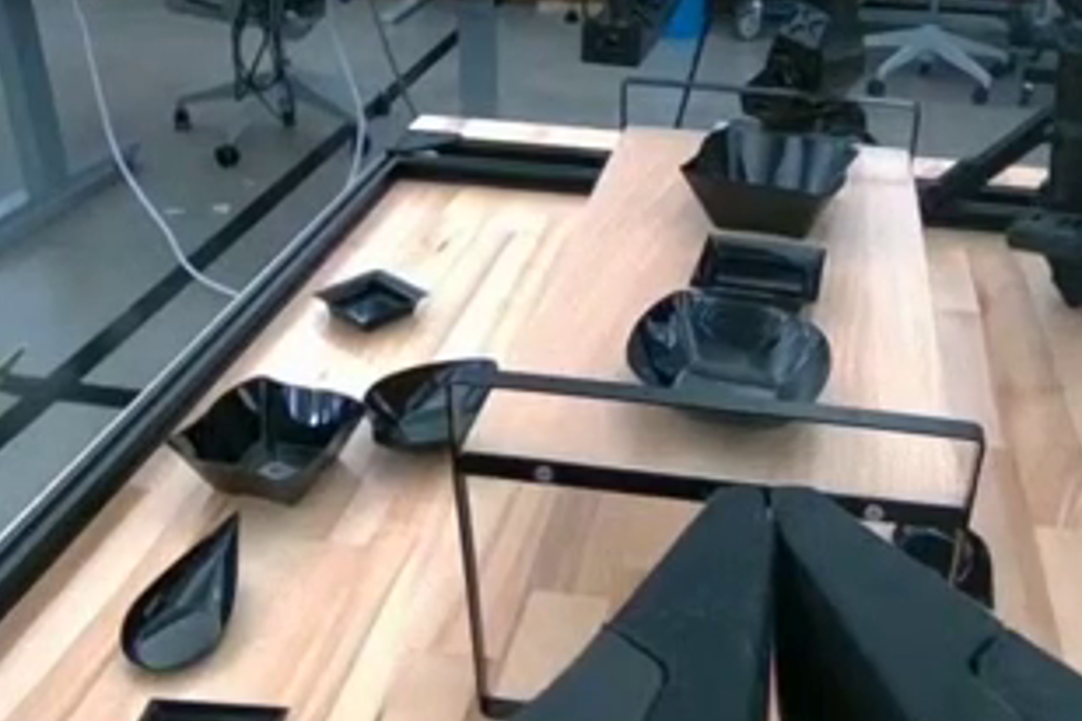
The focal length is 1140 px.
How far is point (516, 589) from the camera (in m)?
0.591
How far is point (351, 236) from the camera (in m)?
0.955
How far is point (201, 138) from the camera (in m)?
3.388
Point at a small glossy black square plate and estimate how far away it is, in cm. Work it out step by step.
Position in the image: (369, 302)
Edges: (334, 315), (412, 283)
Size in pixels = √((412 - 334)² + (315 - 283)²) = 84 px
Physical size ≈ 6.2 cm
Distance = focal length · physical size / size in pixels = 1140 · 6.2 / 84 = 84.1 cm
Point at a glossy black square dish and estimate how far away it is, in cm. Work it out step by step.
Position in the image: (267, 432)
Edges: (216, 489), (315, 390)
Size in pixels = √((315 - 216)² + (489 - 390)²) = 140 px
Physical size ≈ 8.2 cm
Distance = focal length · physical size / size in pixels = 1140 · 8.2 / 140 = 66.8 cm
